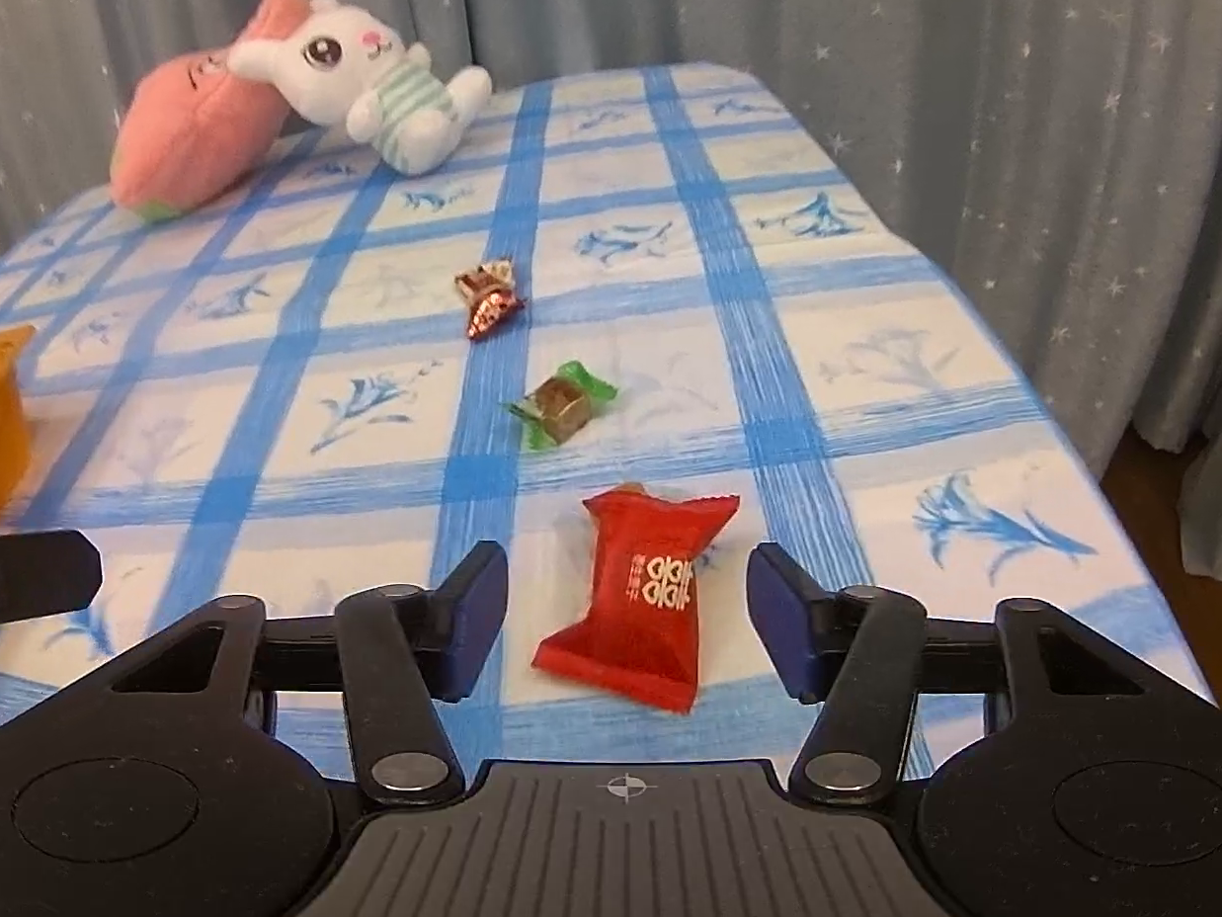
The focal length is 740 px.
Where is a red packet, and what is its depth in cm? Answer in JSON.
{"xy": [643, 593], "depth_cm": 19.9}
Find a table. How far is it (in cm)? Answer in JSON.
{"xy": [875, 311], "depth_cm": 33.4}
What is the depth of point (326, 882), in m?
0.043
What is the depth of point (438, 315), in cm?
37.1
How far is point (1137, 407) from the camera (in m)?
1.153
